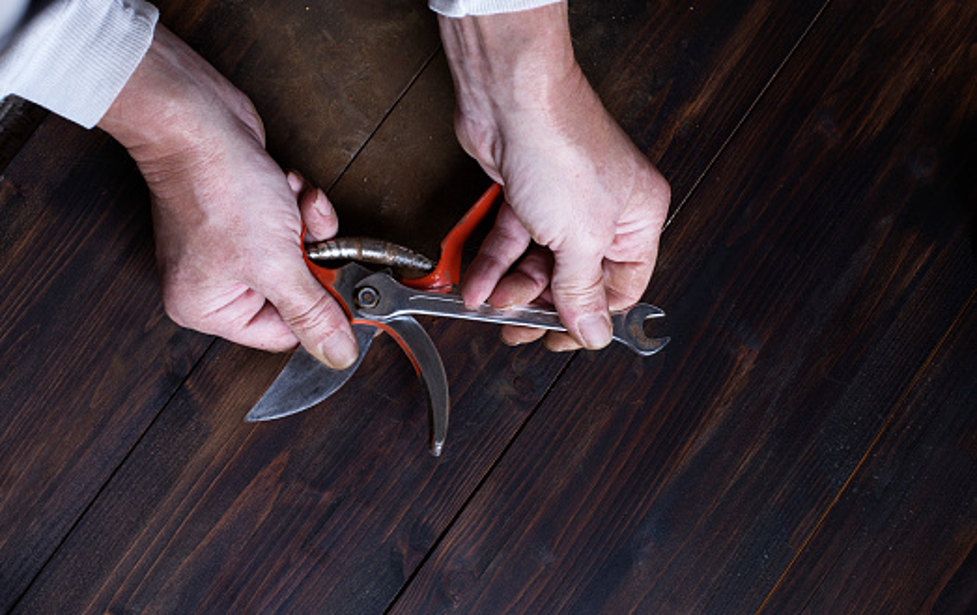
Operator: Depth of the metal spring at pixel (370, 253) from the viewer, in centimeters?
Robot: 46.7 cm
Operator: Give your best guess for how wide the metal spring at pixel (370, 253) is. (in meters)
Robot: 0.011 m
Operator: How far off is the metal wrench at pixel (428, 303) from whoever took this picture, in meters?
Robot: 0.466 m
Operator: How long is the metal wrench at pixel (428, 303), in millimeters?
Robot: 140 mm
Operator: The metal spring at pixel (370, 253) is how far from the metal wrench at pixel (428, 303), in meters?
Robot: 0.034 m
